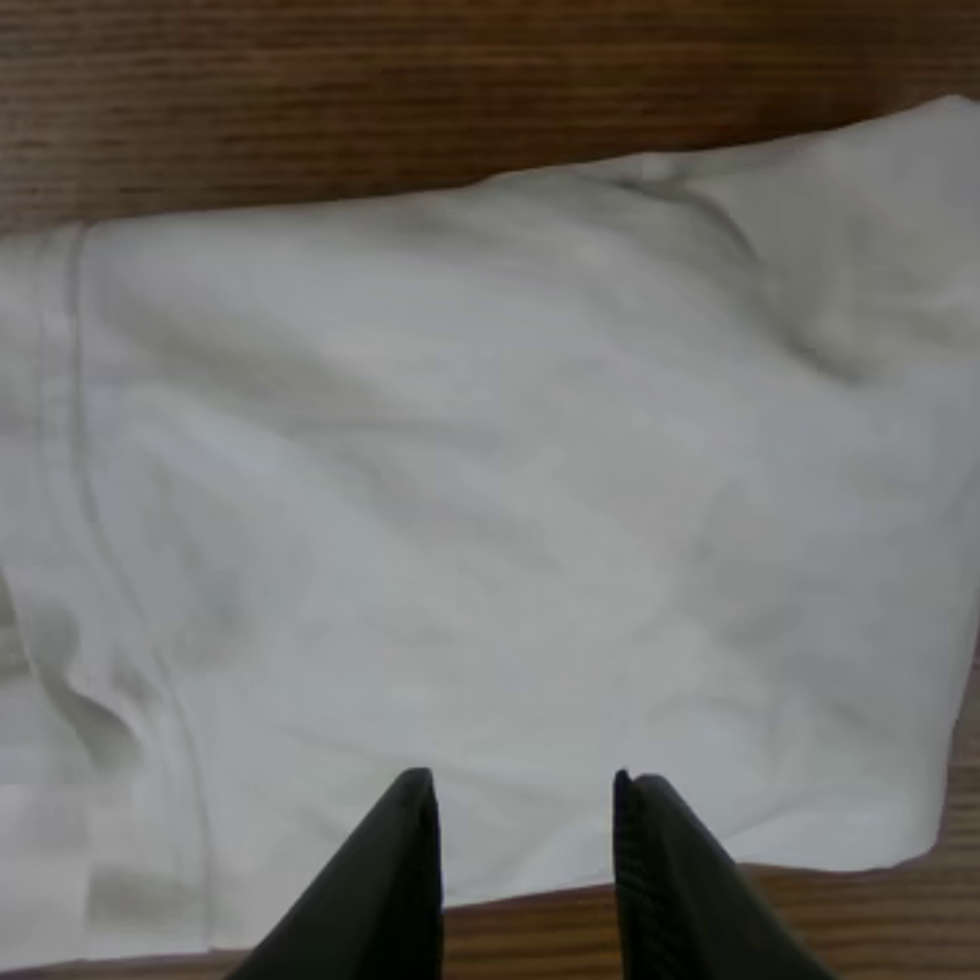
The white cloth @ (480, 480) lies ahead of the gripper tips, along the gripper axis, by four inches.
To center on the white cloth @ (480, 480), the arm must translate left.
